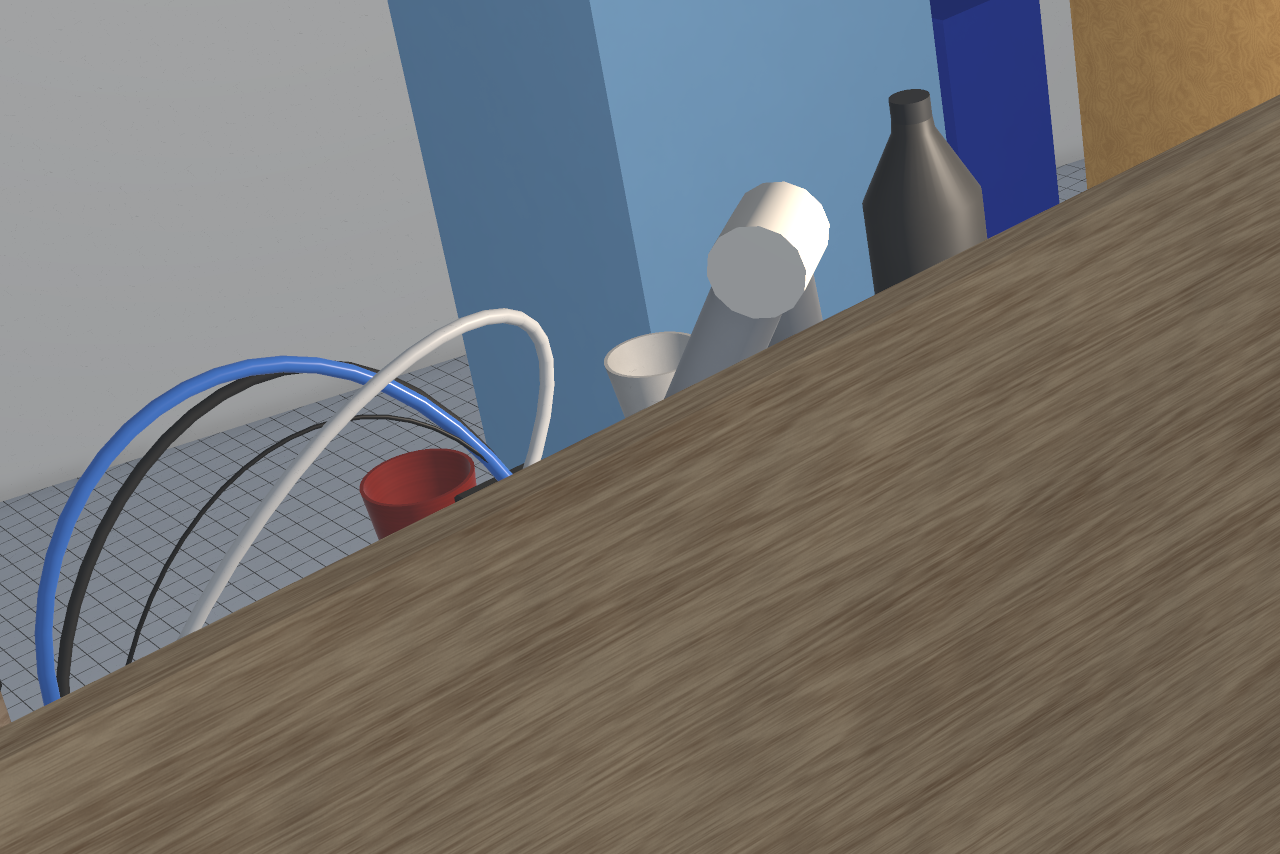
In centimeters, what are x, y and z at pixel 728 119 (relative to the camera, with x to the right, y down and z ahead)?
(11.1, -38.4, 308.4)

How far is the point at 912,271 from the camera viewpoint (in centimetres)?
179.6

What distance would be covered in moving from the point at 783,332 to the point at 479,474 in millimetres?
2452

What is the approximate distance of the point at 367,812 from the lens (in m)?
0.925

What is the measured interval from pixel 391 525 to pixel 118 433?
0.934ft

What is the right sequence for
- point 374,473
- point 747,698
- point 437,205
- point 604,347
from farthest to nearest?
1. point 437,205
2. point 604,347
3. point 374,473
4. point 747,698

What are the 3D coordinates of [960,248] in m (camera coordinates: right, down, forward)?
(0.233, -0.130, 1.790)

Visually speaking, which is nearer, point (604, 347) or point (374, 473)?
point (374, 473)

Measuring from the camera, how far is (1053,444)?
1100 millimetres

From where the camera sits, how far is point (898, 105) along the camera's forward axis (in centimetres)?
176.9

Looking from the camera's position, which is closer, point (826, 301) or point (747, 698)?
point (747, 698)

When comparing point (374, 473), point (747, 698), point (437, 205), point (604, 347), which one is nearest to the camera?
point (747, 698)

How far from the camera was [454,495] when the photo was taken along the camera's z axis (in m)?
1.786

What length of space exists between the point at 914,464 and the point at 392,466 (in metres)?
0.852

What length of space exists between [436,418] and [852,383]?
72.3 centimetres

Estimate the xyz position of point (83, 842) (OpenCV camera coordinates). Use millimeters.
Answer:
(-193, 144, 854)

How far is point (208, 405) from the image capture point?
1.643 m

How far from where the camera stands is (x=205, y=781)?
2.880ft

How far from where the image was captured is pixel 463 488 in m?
1.792

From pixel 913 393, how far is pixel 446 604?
0.772 feet

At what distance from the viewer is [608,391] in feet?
10.682

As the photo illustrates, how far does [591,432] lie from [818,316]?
176.7cm

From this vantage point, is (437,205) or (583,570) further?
(437,205)
